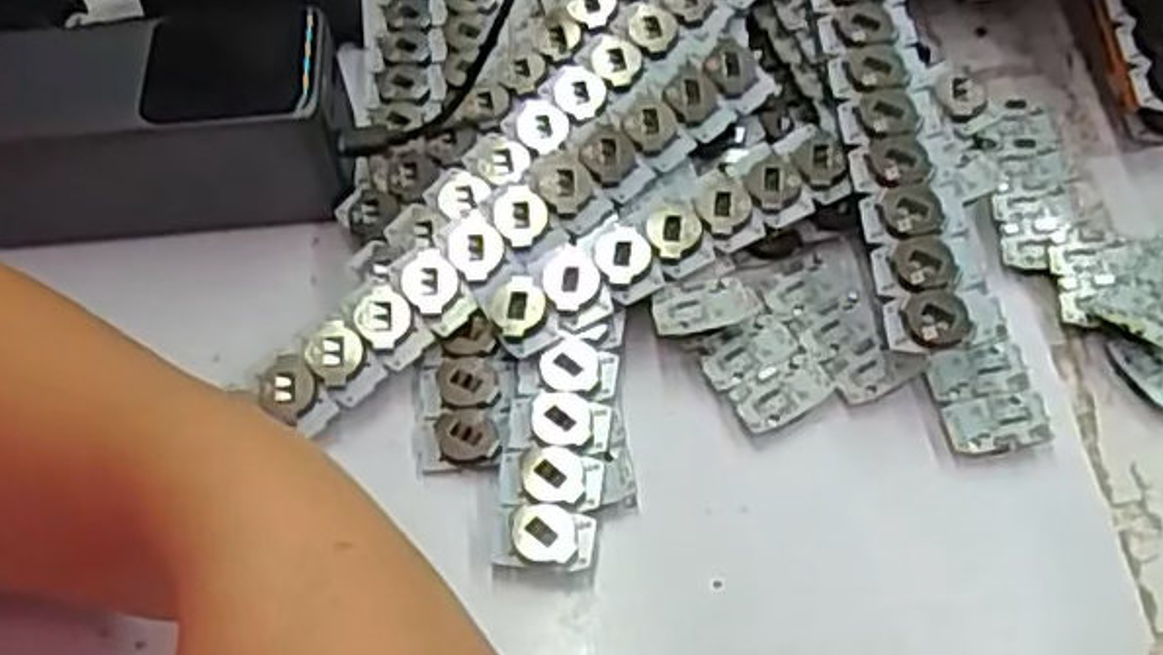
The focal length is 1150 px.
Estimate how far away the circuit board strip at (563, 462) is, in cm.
33.5
